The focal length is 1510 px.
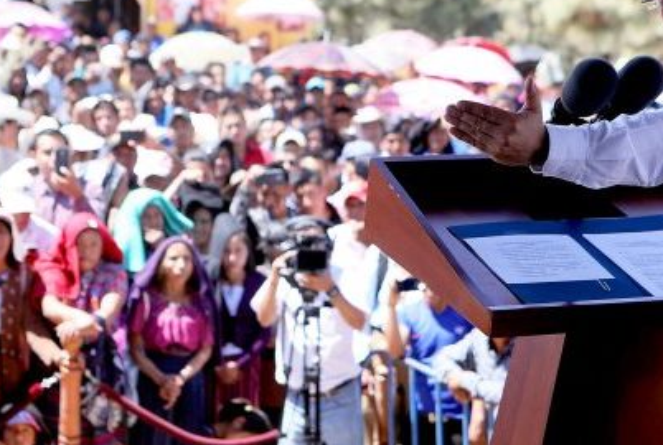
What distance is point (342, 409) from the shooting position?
23.3ft

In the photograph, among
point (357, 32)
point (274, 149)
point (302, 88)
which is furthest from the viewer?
point (357, 32)

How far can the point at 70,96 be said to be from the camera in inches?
560

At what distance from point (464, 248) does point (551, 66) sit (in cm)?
1955

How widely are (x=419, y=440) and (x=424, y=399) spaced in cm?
22

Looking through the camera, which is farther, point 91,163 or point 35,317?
point 91,163

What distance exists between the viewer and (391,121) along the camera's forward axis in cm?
1510

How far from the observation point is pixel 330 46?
56.2 feet

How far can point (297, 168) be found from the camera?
10408 millimetres

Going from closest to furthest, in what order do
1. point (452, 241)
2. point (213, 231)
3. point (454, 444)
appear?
point (452, 241)
point (454, 444)
point (213, 231)

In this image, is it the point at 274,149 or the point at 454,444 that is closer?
the point at 454,444

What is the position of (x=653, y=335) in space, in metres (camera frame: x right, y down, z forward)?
(0.69, 0.24, 3.26)

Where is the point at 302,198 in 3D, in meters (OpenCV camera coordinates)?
(-0.18, -0.15, 9.47)

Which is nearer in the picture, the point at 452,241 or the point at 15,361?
the point at 452,241

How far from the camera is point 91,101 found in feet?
38.9

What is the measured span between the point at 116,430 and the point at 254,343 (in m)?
0.88

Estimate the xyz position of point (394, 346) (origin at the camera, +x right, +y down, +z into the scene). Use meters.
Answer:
(0.29, 0.57, 6.97)

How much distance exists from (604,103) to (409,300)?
4.15 m

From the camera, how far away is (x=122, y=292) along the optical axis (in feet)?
24.4

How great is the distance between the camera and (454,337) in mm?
6989

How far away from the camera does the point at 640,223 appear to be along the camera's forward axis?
11.0 feet

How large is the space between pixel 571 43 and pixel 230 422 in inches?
605

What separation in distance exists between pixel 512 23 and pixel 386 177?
1249 inches
